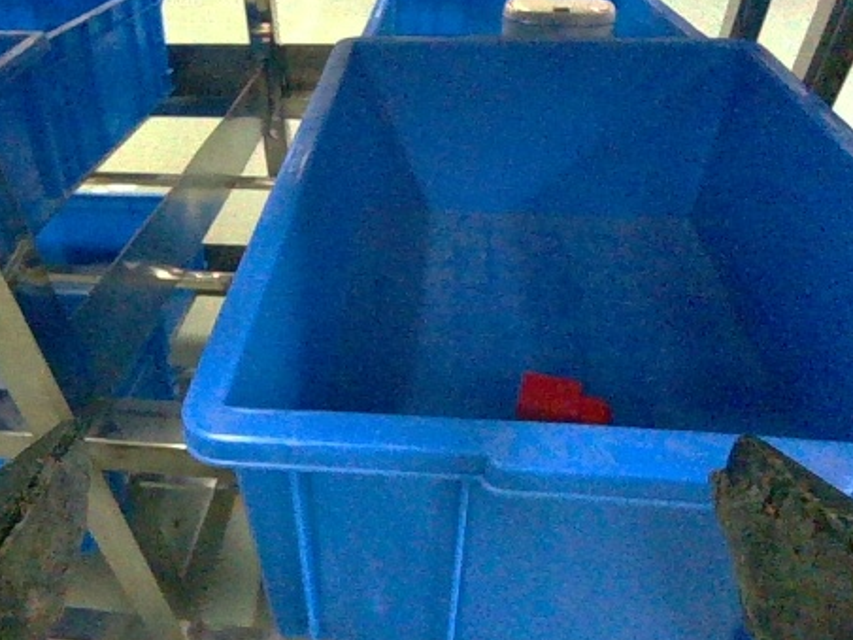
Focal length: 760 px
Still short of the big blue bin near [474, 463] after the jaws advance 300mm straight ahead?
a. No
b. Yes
a

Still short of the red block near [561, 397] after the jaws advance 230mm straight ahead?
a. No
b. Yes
b

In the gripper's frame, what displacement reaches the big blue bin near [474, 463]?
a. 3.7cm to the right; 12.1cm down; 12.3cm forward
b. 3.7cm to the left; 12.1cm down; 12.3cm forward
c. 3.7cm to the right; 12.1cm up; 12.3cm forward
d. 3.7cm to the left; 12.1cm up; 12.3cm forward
a

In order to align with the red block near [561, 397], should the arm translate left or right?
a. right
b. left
a

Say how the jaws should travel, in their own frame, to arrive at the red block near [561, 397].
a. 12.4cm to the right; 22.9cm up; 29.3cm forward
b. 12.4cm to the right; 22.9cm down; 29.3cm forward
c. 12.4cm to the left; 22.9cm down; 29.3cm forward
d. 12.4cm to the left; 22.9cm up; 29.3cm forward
b

